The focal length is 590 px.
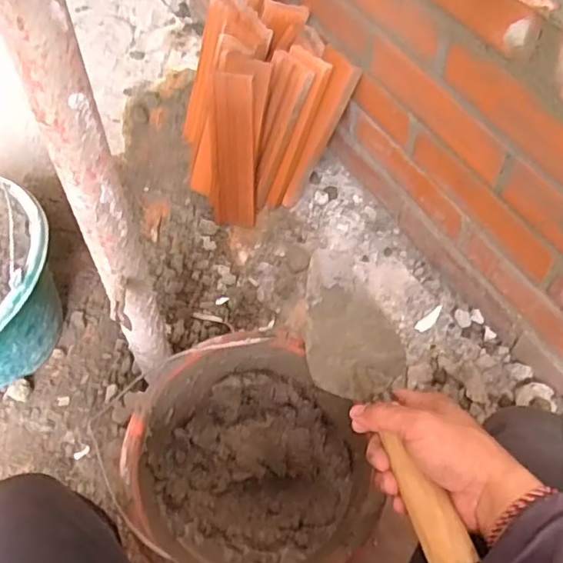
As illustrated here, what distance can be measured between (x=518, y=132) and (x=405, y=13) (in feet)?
0.609

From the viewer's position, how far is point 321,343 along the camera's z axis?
537 mm

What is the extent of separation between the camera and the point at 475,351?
0.757 meters

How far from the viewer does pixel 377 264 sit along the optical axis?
84.0 centimetres

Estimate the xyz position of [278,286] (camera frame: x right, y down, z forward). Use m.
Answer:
(-0.004, 0.007, 0.827)

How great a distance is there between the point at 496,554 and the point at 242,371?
334 mm

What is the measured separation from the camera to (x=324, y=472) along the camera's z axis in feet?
1.950

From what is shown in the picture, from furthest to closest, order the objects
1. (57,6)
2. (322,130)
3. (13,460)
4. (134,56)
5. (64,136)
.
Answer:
1. (134,56)
2. (322,130)
3. (13,460)
4. (64,136)
5. (57,6)

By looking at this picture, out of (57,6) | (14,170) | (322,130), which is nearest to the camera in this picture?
(57,6)

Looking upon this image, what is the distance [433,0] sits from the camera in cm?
58.9

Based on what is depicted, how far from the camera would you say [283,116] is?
0.799 m

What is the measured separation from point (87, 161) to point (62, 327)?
17.15 inches

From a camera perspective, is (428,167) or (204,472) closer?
(204,472)

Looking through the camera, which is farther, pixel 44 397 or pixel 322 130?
pixel 322 130

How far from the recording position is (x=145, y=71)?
3.597 feet

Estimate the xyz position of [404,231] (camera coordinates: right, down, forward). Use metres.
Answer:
(0.183, -0.074, 0.871)

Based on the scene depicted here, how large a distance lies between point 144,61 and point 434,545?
100.6 cm

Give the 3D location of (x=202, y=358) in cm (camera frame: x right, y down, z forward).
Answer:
(-8.0, 7.7, 59.2)

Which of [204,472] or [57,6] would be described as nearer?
[57,6]

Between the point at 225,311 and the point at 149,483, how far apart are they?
293 mm

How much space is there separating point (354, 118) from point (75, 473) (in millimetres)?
603

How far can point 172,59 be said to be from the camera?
1.107 m

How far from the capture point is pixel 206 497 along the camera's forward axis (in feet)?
1.892
